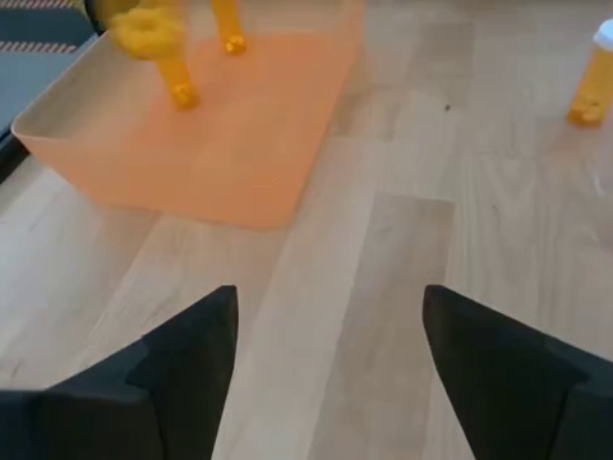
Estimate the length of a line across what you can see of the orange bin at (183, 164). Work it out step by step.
Actual size: about 20.2 cm
Edge pixels: (21, 114), (330, 114)
Size in the image = 330 - 21 = 309 px
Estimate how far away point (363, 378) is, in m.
0.198
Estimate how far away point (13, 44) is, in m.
2.533
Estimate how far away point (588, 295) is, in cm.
20.5
